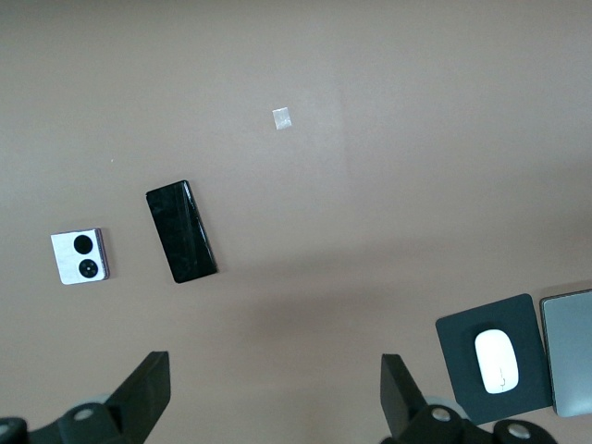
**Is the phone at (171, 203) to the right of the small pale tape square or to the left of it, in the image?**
Left.

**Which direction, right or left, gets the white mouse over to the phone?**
Left.

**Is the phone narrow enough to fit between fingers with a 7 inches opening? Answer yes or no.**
Yes.

